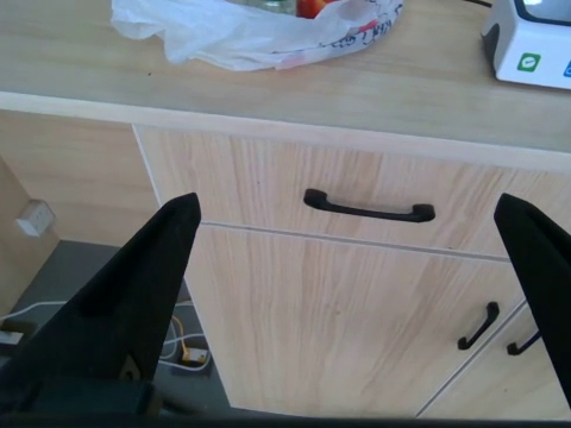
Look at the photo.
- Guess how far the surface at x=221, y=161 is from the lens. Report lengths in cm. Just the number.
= 36.0
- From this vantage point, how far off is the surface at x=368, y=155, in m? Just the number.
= 0.326
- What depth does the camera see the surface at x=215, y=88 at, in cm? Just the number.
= 36.2
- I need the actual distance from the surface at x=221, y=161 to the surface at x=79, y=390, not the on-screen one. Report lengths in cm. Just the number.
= 30.3
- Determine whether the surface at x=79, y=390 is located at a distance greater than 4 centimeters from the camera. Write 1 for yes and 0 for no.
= 1
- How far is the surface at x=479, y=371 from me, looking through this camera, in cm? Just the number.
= 61.0
